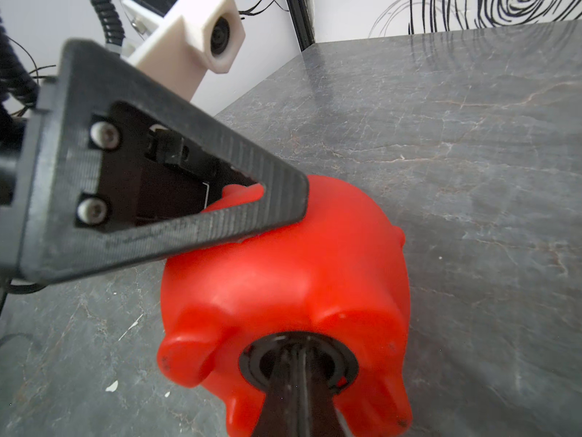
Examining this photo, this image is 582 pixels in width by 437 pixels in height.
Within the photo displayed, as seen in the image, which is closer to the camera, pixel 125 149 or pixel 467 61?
pixel 125 149

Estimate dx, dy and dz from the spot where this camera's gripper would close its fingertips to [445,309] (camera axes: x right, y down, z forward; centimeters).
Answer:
(8.3, -0.1, 4.6)

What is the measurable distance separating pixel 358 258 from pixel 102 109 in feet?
0.28

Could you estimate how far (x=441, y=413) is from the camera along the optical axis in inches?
4.50

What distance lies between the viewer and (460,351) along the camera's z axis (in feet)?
0.41

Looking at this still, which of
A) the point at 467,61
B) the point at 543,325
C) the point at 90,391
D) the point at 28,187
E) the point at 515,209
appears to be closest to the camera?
the point at 28,187

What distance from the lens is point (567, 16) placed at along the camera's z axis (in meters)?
0.30

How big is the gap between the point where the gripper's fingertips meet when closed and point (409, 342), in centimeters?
7.5

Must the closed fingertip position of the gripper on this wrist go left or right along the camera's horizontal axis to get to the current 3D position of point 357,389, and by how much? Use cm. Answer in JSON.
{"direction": "right", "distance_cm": 1.7}

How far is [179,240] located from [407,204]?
17.8 centimetres

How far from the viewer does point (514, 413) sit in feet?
0.35

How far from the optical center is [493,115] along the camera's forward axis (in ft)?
0.73

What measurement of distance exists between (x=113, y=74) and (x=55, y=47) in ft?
1.68

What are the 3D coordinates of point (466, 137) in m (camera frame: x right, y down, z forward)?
(0.159, -0.068, 0.218)

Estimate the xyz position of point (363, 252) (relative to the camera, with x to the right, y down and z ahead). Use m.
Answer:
(0.024, 0.011, 0.081)

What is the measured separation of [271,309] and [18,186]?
0.08 metres

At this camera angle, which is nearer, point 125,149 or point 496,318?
point 125,149

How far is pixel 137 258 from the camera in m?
0.07

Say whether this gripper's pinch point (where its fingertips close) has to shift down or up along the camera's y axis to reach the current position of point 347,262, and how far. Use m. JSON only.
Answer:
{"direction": "up", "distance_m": 0.038}

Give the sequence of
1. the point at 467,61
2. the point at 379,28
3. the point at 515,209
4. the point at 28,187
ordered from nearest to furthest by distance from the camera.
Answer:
the point at 28,187
the point at 515,209
the point at 467,61
the point at 379,28

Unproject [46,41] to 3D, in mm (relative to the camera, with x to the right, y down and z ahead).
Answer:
(-385, -260, 391)

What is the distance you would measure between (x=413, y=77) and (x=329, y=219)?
327mm

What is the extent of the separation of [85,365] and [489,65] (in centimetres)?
49.6

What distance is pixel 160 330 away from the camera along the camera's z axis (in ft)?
0.68

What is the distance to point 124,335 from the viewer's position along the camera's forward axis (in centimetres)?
21.9

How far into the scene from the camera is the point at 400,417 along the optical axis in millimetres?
87

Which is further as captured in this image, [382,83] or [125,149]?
[382,83]
